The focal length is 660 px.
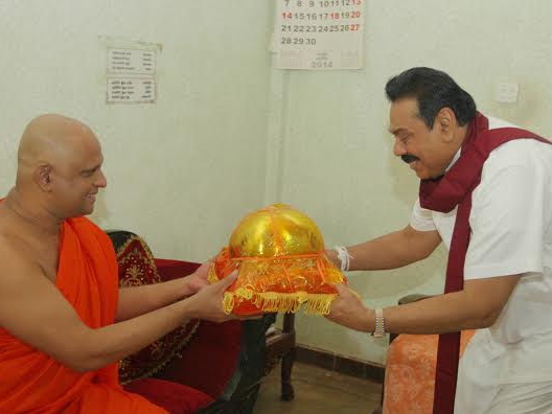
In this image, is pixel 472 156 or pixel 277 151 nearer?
pixel 472 156

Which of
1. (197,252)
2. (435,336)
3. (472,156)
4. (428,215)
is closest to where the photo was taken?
(472,156)

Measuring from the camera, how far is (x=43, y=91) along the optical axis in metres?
2.83

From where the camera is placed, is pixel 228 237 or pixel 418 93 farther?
pixel 228 237

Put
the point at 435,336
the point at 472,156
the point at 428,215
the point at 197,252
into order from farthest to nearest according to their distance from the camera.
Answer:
the point at 197,252
the point at 435,336
the point at 428,215
the point at 472,156

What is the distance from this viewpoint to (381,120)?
12.9 feet

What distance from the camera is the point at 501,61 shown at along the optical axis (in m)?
3.56

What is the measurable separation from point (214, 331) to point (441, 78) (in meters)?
1.58

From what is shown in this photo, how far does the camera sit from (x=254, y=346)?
2.64 m

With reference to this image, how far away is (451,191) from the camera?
7.29ft

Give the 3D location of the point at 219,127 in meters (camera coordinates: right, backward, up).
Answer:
(-0.34, -3.92, 0.47)

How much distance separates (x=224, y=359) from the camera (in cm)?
295

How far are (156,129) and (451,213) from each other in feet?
5.41

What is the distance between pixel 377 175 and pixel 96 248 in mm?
2160

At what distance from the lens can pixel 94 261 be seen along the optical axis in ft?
7.32

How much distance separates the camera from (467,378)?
2.34 meters

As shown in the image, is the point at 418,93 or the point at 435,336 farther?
the point at 435,336

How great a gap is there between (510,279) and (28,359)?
1.48m

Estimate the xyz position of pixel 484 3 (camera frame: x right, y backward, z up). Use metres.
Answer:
(1.12, -3.56, 1.09)

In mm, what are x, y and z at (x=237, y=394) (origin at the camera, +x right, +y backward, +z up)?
(-151, -2601, -739)

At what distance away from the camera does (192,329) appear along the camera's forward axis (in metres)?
3.07

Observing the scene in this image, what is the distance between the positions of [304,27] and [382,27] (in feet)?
1.61

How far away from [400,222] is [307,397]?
3.91ft
